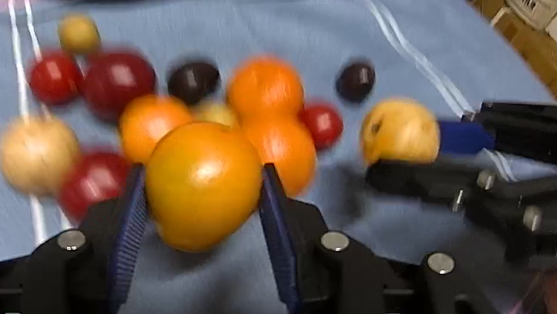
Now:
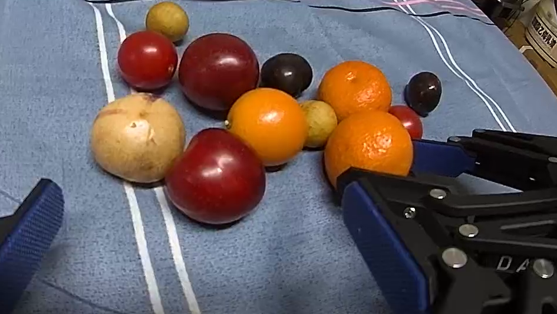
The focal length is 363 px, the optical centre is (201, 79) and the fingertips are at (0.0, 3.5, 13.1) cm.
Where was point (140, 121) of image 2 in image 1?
[32, 143]
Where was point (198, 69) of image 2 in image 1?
[95, 84]
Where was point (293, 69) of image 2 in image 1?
[196, 74]
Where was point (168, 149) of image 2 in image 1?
[59, 166]
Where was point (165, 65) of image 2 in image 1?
[66, 82]
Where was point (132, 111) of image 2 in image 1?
[27, 134]
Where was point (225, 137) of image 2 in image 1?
[106, 153]
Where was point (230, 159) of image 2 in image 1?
[102, 177]
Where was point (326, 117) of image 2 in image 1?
[224, 120]
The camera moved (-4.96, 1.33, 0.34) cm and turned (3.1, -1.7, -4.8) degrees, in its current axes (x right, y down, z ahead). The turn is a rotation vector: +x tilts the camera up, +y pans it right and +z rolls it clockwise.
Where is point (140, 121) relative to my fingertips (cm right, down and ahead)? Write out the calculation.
Match in image 1: (32, 143)
Lens distortion: too large to triangulate
Estimated depth ≈ 14.7 cm
Right of the camera = (x − centre x) × depth ÷ focal length = (140 − 201) × 14.7 ÷ 363 = -2.5 cm
Down from the camera = (y − centre y) × depth ÷ focal length = (121 − 79) × 14.7 ÷ 363 = 1.7 cm
Offset = (right, down, depth) − fingertips = (-2.5, 1.7, 14.7) − (0.0, 3.5, 13.1) = (-2.5, -1.8, 1.6) cm
Is that point where the fingertips would close? no
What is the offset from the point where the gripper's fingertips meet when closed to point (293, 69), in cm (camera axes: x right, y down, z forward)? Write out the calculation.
Match in image 1: (196, 74)
Lens distortion: small
With the camera's turn undone = (196, 74) rotated by (-3.1, 1.7, 4.8) degrees = (206, 94)
Parallax in x = 206 − 293 = -87 px
Pixels from centre = 206 − 201 = 5 px
Depth = (focal length × move right − pixels from centre × move ahead) ÷ parallax = (363 × (-4.96) − 5 × 0.34) ÷ (-87) = (-1800.48 − 1.7) ÷ (-87) = -1802.18 ÷ (-87) = 20.7 cm
Right of the camera ≈ 5.4 cm
Down from the camera ≈ -0.6 cm
Offset = (right, down, depth) − fingertips = (5.4, -0.6, 20.7) − (0.0, 3.5, 13.1) = (5.4, -4.1, 7.6) cm
Is that point where the fingertips would close? no
